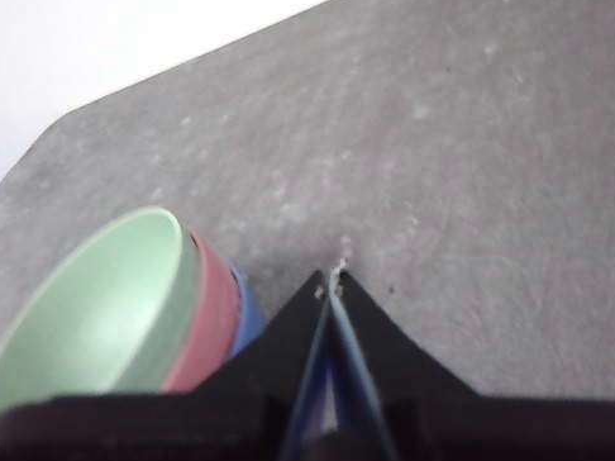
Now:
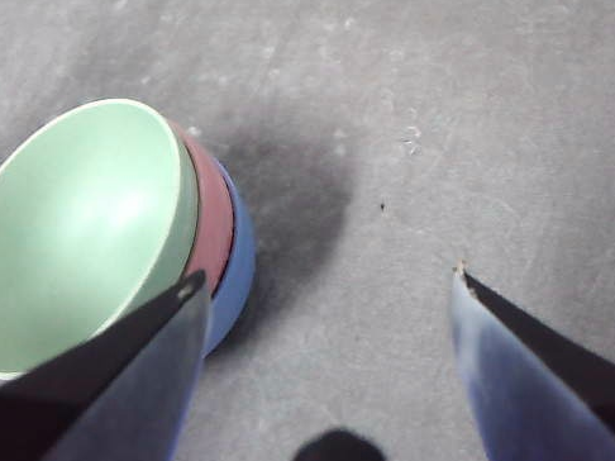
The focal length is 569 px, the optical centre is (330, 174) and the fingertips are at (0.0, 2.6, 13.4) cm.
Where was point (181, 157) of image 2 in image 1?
[183, 240]
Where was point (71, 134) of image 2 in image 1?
[97, 260]
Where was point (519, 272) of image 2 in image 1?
[531, 315]
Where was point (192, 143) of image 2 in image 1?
[198, 233]
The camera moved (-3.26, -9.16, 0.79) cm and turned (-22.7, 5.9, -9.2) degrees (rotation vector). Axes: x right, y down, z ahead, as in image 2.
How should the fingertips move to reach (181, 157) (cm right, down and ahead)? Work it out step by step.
In image 1: (183, 240)
Lens distortion: small
With the camera's turn undone = (183, 240) rotated by (22.7, -5.9, 9.2) degrees = (120, -23)
Disparity in y = -23 − 157 = -180 px
Pixels from centre = -23 − 174 = -197 px
Depth = (focal length × move down − pixels from centre × move ahead) / disparity = (569 × (-9.16) − (-197) × 0.79) / (-180) = (-5212.04 − (-155.63)) / (-180) = -5056.41 / (-180) = 28.1 cm
Right of the camera = (x − centre x) × depth / focal length = (181 − 330) × 28.1 / 569 = -7.4 cm
Down from the camera = (y − centre y) × depth / focal length = (157 − 174) × 28.1 / 569 = -0.8 cm
Offset = (right, down, depth) − fingertips = (-7.4, -0.8, 28.1) − (0.0, 2.6, 13.4) = (-7.4, -3.4, 14.7) cm
Is that point where the fingertips would close? no
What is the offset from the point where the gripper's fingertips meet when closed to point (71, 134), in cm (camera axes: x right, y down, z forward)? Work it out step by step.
In image 1: (97, 260)
Lens distortion: small
With the camera's turn undone = (97, 260) rotated by (22.7, -5.9, 9.2) degrees = (23, -17)
Disparity in y = -17 − 134 = -151 px
Pixels from centre = -17 − 174 = -191 px
Depth = (focal length × move down − pixels from centre × move ahead) / disparity = (569 × (-9.16) − (-191) × 0.79) / (-151) = (-5212.04 − (-150.89)) / (-151) = -5061.15 / (-151) = 33.5 cm
Right of the camera ≈ -15.1 cm
Down from the camera ≈ -2.3 cm
Offset = (right, down, depth) − fingertips = (-15.1, -2.3, 33.5) − (0.0, 2.6, 13.4) = (-15.1, -4.9, 20.1) cm
Is that point where the fingertips would close? no
